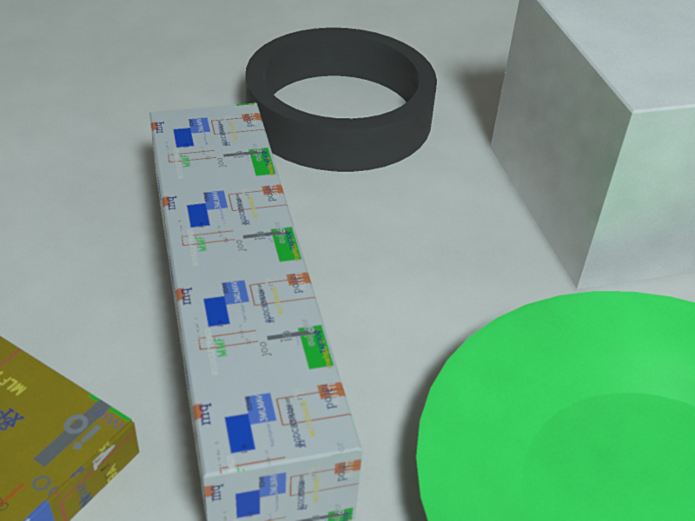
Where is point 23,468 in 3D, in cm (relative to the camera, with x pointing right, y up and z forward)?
(-9.8, -6.3, 27.5)

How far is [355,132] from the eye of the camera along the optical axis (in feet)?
1.336

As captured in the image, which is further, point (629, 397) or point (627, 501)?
point (629, 397)

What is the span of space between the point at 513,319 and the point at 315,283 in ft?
0.273

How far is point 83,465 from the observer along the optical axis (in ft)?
0.911

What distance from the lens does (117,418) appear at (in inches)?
11.43

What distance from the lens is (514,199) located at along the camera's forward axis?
41.3 centimetres

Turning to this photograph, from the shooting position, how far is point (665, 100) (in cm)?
31.9

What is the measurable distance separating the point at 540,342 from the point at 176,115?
176 millimetres

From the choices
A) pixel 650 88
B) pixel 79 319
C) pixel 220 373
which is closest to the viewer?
pixel 220 373

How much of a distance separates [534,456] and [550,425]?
0.015m

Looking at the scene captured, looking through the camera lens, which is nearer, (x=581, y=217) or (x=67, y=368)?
(x=67, y=368)

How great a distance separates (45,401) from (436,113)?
25.2 centimetres

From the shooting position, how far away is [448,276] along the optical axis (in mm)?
373

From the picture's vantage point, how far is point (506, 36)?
526mm

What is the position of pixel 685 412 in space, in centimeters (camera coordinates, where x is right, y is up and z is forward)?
(12.1, -5.4, 32.2)

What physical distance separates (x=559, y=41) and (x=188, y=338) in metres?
0.188

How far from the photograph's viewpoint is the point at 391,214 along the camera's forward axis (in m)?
0.401

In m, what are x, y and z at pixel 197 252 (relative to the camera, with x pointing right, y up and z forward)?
(-0.053, 0.003, 0.319)

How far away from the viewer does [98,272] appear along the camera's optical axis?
364 mm

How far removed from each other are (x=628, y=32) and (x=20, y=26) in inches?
13.06

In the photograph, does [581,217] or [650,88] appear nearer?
[650,88]

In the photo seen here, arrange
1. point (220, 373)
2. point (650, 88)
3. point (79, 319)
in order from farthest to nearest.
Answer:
1. point (79, 319)
2. point (650, 88)
3. point (220, 373)
